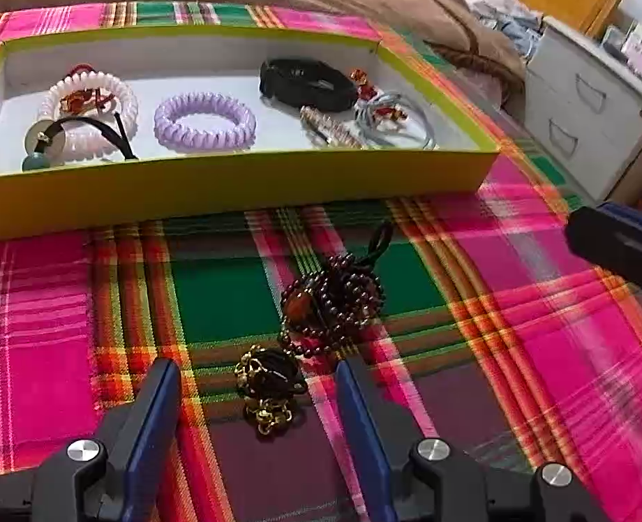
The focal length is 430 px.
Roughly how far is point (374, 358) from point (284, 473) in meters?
0.056

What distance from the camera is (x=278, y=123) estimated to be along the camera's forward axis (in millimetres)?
239

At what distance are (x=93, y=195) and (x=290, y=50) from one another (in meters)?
0.202

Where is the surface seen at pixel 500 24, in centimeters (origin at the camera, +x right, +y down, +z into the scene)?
(56.1, -69.2, 106.3)

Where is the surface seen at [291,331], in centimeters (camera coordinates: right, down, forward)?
(-1.0, 2.5, 15.1)

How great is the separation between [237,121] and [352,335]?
134mm

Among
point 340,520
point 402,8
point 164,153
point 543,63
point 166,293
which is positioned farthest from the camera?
point 543,63

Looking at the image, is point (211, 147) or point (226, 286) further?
point (211, 147)

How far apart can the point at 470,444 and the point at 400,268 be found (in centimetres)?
8.4

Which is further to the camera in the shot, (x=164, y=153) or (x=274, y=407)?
(x=164, y=153)

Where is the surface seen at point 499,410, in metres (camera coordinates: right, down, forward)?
(0.074, 0.060, 0.157)

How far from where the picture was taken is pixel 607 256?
124mm

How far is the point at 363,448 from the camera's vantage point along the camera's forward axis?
0.300 feet

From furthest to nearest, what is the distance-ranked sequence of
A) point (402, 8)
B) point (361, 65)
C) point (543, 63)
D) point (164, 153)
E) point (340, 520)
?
point (543, 63), point (402, 8), point (361, 65), point (164, 153), point (340, 520)

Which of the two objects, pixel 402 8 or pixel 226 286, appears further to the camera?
pixel 402 8

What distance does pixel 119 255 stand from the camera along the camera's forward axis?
0.499 feet

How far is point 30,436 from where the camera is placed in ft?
0.325

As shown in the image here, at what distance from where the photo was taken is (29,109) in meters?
0.194

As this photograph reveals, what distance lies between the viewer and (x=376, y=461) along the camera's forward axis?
0.264 ft

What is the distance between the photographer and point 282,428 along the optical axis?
12.9 centimetres

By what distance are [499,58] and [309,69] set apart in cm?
86.7

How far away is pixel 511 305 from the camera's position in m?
0.199

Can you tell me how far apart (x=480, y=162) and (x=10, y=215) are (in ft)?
0.772
